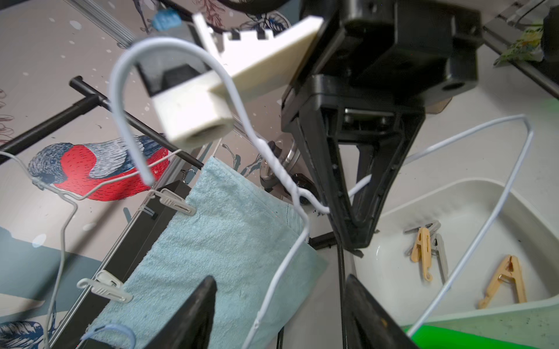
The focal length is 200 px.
Query: To lose sight of the free-end clothespin at [105, 285] as quickly as possible by panning, which way should the camera go, right or left?
(A) right (B) left
Result: (A)
Query: When a scanner sweeps this picture from top to bottom, does it reach the free-end clothespin at [105, 285] later than the white clothespin at [171, 200]?
(A) yes (B) no
Result: (A)
Query: Suppose a haze effect is added that grows stronger toward the bottom of the picture; which of the free-end clothespin at [105, 285] or the white clothespin at [171, 200] looks hazier?
(A) the white clothespin (B) the free-end clothespin
Result: (B)
Query: To tap the free-end clothespin at [105, 285] on the edge nearest to the gripper, which edge should the gripper aim for, left or right as seen by the camera?
(A) left (B) right
Result: (B)
